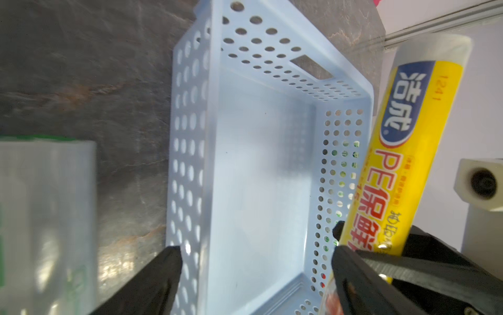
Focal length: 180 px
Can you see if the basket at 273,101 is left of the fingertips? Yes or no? no
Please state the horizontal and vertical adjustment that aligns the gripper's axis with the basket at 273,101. right: 2.5 cm / up: 4.5 cm
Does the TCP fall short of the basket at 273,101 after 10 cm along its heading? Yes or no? yes
